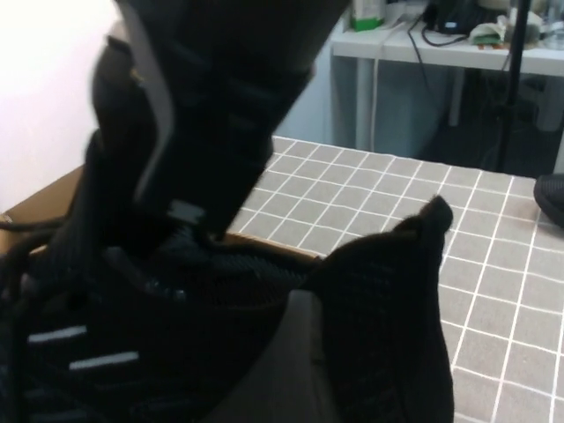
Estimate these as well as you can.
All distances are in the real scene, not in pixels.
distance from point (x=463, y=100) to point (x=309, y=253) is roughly 203.2 cm
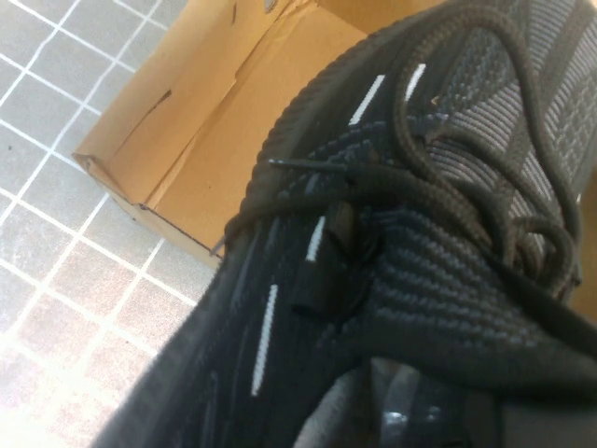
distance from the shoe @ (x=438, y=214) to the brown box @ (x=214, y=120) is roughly 30.0 cm
